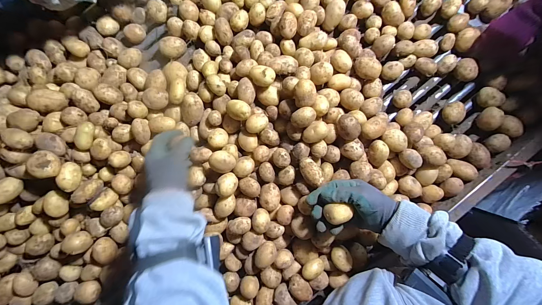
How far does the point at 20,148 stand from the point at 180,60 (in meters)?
0.357

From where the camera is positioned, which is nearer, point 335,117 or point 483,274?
point 483,274

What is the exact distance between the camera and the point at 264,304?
0.493 meters

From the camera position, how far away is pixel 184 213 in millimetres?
375

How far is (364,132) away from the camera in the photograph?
1.590 feet

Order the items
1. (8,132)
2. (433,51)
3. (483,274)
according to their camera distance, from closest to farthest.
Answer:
(483,274), (8,132), (433,51)

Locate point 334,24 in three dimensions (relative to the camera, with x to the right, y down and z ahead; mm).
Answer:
(145, -293, 553)

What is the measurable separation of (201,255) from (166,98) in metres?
0.339

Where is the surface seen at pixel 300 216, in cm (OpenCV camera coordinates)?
(6.0, 12.9, 49.3)

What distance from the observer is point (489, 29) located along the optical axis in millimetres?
520

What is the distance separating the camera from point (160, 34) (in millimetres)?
599

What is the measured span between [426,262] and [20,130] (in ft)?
2.446

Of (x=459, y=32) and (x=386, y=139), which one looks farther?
(x=459, y=32)

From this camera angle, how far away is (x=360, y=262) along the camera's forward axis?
0.499 meters

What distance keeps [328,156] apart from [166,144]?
1.052 feet

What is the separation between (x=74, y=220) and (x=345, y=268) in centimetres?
58.9

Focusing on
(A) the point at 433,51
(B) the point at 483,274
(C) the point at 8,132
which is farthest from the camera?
(A) the point at 433,51

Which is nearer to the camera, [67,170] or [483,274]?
[483,274]

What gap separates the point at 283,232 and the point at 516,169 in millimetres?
494

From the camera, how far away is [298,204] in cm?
49.7

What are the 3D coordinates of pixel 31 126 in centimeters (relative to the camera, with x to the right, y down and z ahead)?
(-47.8, -5.2, 48.4)

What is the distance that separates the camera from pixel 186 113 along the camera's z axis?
1.732ft

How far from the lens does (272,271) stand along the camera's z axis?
509 mm
